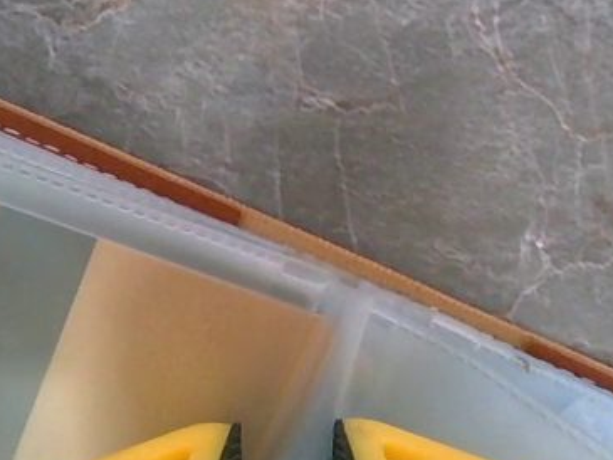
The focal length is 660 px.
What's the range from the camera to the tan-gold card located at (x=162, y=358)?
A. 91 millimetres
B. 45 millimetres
A. 91 millimetres
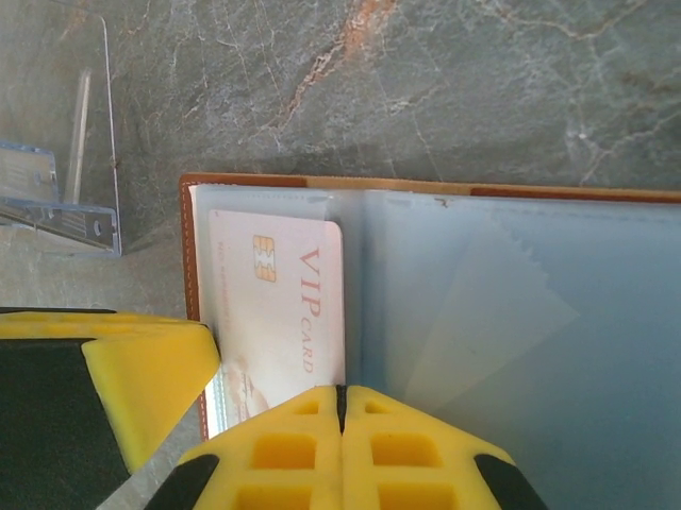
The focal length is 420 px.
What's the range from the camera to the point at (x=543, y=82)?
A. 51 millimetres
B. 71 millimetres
B. 71 millimetres
